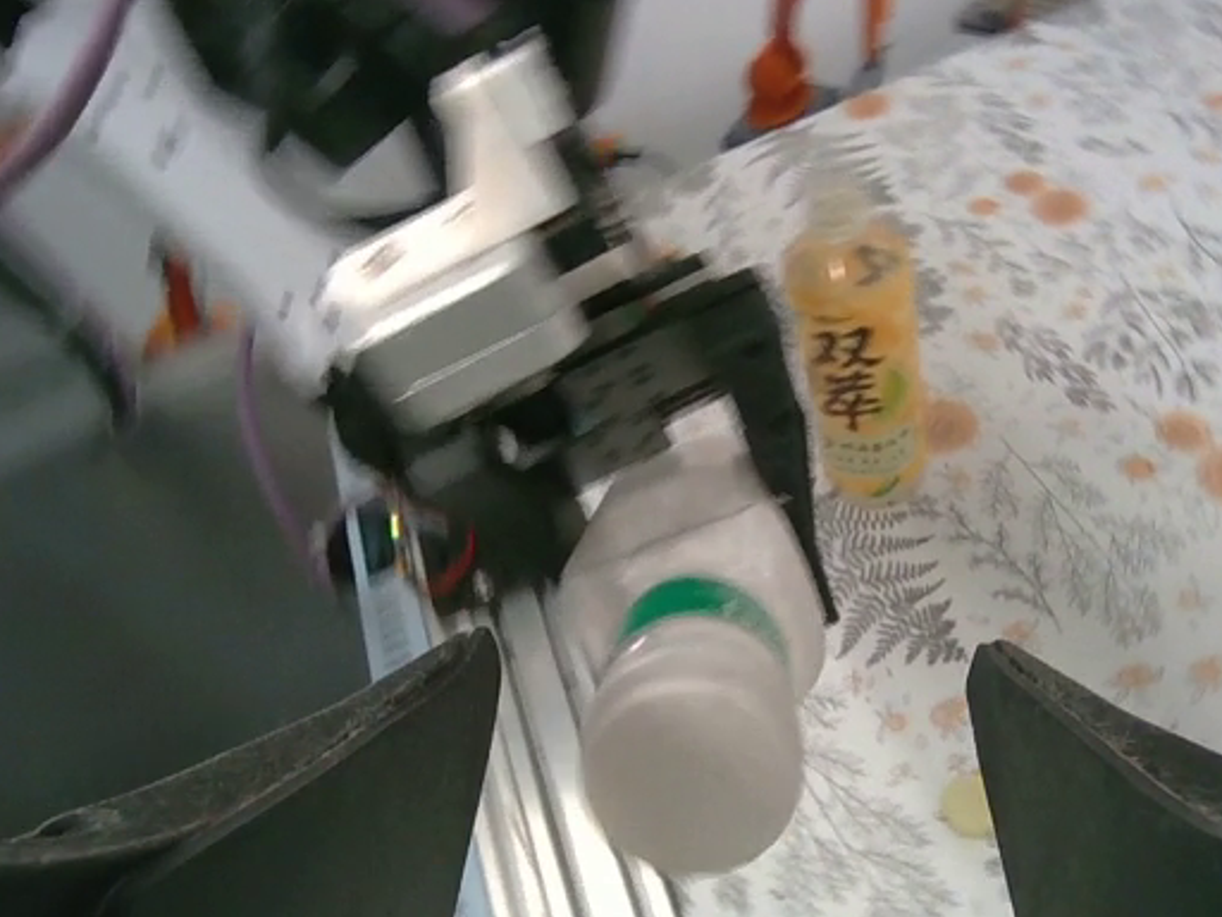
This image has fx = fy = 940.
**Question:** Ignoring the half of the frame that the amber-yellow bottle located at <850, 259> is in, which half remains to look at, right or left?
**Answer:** left

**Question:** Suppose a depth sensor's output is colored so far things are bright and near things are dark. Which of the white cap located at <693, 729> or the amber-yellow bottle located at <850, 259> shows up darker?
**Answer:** the white cap

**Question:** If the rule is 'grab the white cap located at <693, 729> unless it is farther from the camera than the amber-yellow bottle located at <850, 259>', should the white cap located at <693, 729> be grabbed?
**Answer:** yes

